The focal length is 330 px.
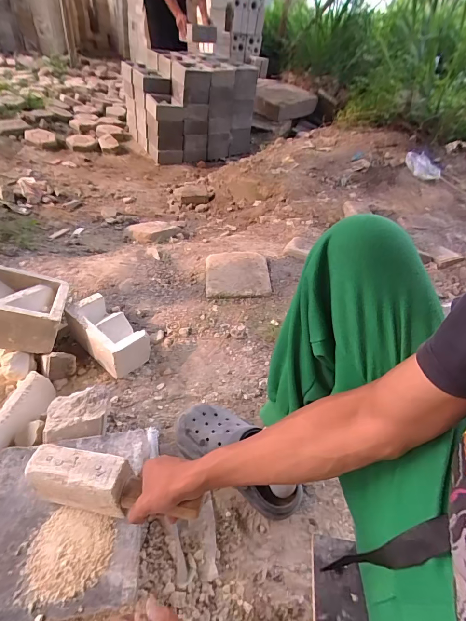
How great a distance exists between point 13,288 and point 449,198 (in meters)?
1.885

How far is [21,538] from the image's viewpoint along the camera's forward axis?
486 mm

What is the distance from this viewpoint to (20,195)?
5.525ft

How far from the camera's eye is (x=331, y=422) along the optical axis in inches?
14.10

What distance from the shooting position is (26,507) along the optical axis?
1.673ft

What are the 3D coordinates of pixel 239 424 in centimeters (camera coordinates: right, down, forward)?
(1.3, 22.5, 64.3)

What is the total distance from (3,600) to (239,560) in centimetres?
33.5

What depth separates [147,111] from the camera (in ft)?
6.568

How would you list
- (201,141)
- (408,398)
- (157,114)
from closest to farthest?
(408,398) → (157,114) → (201,141)

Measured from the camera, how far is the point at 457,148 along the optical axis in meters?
1.938

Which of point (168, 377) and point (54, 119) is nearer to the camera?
point (168, 377)

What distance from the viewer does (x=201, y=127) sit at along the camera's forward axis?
2326 millimetres

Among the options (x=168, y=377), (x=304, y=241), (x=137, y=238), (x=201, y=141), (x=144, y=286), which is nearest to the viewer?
(x=168, y=377)

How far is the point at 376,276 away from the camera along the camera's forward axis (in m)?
0.367

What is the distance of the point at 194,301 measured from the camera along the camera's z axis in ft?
3.184

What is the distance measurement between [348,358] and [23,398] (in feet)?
1.998

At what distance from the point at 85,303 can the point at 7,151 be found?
176.7cm

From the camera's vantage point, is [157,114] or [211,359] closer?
[211,359]

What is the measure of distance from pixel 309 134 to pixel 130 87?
116.3 centimetres

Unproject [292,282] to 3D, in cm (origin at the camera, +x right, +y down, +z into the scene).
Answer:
(18.7, -8.7, 102.2)

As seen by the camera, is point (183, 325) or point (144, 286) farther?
point (144, 286)

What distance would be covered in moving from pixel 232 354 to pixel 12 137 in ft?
6.951

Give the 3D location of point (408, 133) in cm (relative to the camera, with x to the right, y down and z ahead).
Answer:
(106.2, -107.4, 197.6)
